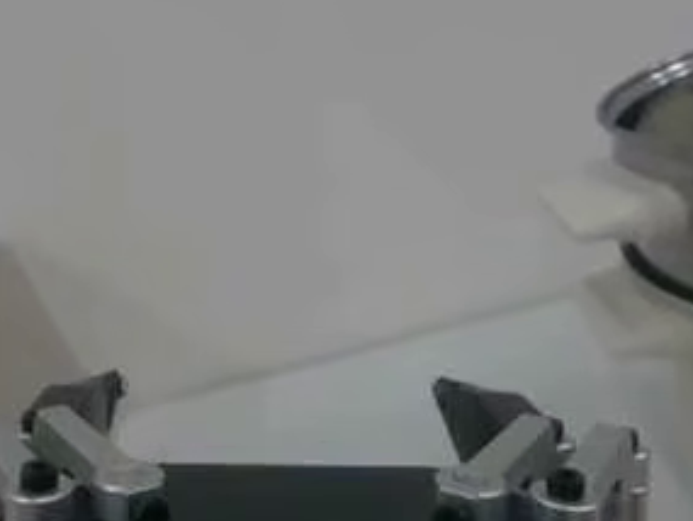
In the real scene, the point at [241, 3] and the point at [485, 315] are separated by 348 millimeters, point to point.
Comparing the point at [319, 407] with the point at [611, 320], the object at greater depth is the point at [319, 407].
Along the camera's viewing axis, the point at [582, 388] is 599 millimeters out.
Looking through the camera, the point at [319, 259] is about 732 millimeters away.
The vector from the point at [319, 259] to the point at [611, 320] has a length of 355 millimeters.
